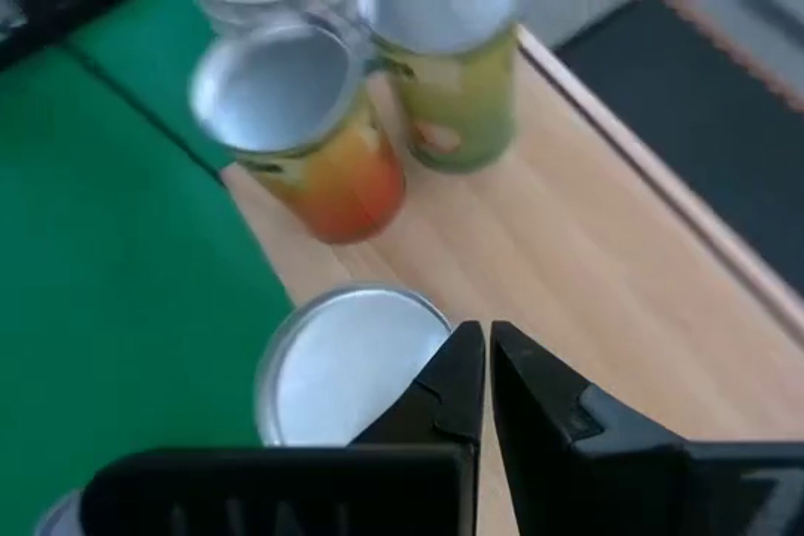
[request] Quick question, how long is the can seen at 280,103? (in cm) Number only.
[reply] 10.8
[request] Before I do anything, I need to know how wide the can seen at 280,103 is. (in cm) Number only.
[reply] 6.3
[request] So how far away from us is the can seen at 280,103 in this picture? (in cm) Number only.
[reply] 18.5
